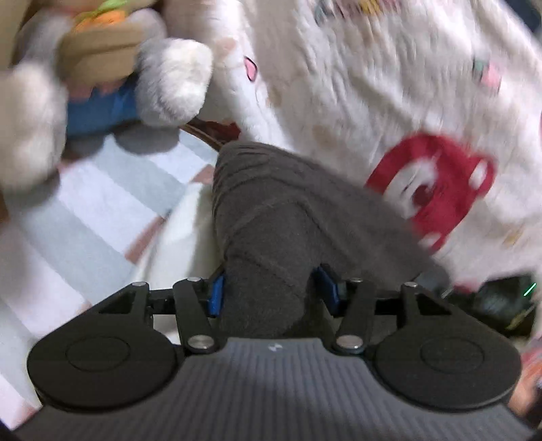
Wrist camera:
Which one's further back, the striped sheet located at 102,210 or pixel 310,84?
=> pixel 310,84
Judging from the image, how far is pixel 162,366 from the striped sheet located at 102,210?
=> about 265 millimeters
What's the depth to pixel 67,250?
=> about 196 millimeters
Depth reading at pixel 399,84?
=> about 299 millimeters
Which of these is closer to the viewer: pixel 162,366 or pixel 180,148?
=> pixel 162,366
From the camera, how far is pixel 118,148?
=> about 309 millimeters
distance from pixel 310,84 to pixel 399,84?
=> about 131 millimeters
